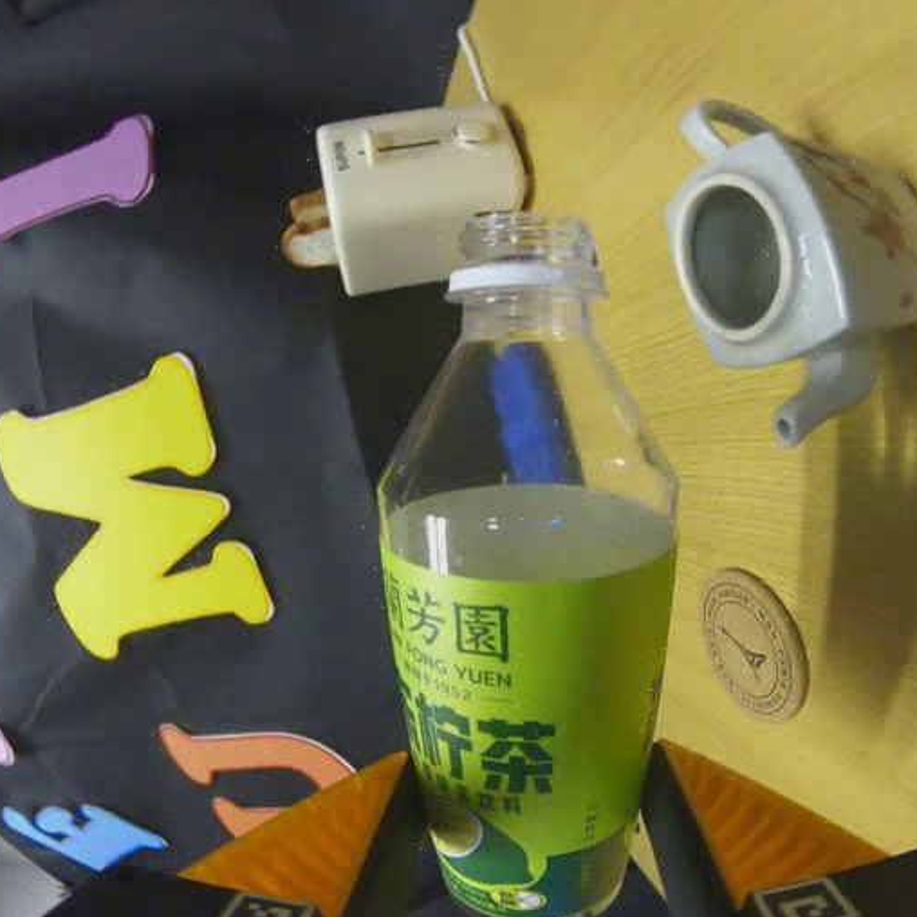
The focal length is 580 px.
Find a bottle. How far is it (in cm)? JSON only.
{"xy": [527, 578], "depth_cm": 9.2}
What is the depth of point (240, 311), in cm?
56.8
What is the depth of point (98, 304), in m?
0.524
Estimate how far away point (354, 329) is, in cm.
59.6
